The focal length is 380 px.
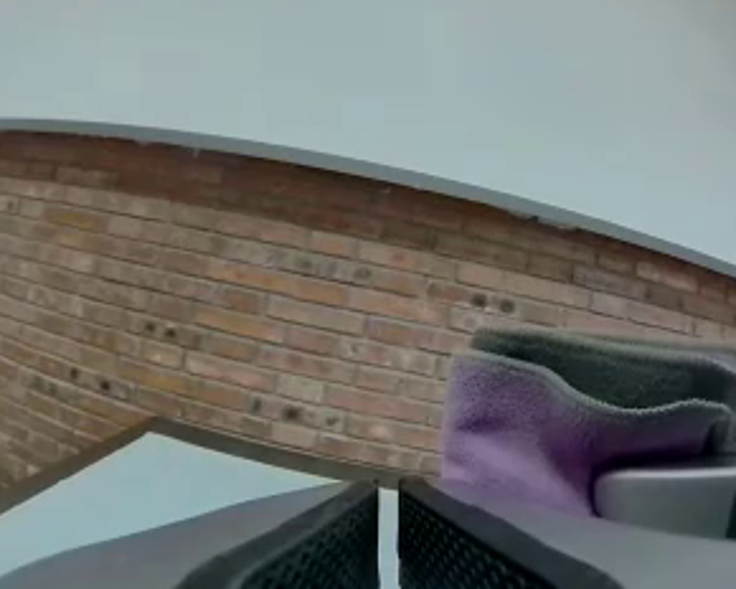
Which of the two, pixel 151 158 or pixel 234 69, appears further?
pixel 151 158

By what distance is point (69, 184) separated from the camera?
89.5cm

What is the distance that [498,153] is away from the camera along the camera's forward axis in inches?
30.30

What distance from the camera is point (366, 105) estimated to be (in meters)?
0.771

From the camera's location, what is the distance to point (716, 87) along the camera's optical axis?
764mm

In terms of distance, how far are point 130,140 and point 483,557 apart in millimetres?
1165

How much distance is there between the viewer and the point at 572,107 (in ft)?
2.527

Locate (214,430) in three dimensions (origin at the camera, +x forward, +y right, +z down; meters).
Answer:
(0.862, -0.370, 0.327)

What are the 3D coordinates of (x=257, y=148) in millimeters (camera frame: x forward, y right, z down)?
(802, -246, -323)

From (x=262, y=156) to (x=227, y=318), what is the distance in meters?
0.390

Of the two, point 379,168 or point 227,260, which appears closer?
point 379,168

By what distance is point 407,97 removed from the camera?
77.2 cm

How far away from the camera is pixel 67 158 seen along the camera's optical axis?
897mm

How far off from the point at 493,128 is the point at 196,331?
0.831 meters

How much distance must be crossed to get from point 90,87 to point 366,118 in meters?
0.708

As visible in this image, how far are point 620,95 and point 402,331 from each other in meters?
0.802

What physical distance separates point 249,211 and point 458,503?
2.971 feet

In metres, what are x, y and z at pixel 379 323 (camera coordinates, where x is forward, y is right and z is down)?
(0.889, 0.026, 0.069)

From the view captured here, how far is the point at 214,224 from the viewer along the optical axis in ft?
2.945

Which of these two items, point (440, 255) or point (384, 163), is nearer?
point (384, 163)

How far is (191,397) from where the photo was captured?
86.9cm
